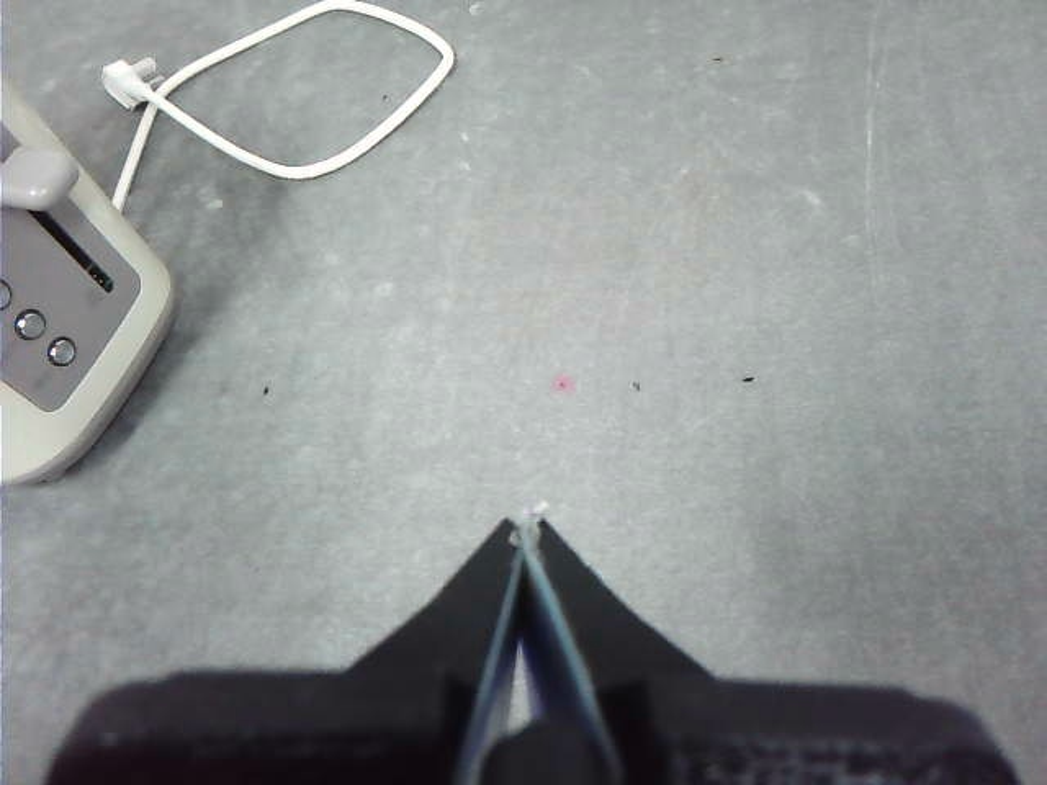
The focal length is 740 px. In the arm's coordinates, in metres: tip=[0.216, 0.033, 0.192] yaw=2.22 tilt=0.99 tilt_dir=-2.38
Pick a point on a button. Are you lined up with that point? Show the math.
Button: pixel (30, 322)
Where the gripper would land, going straight down: (609, 730)
Gap right in the image ≈ -0.238 m
Gap up in the image ≈ 0.153 m
Image right, in the arm's axes = (cos(yaw), sin(yaw)) = (cos(2.22), sin(2.22)) = (-0.605, 0.797)
Image up, in the arm's axes = (-sin(yaw), cos(yaw)) = (-0.797, -0.605)
Move = gap right × image right + gap up × image up = -0.238 × (-0.605, 0.797) + 0.153 × (-0.797, -0.605) = (0.022, -0.282) m
Goal = tip + move = (0.216, 0.033) + (0.022, -0.282) = (0.238, -0.249) m
Length of the move = √(0.022² + (-0.282)²) = 0.283 m
Lined up (within 0.02 m)? 0.283 ≥ 0.02, so no
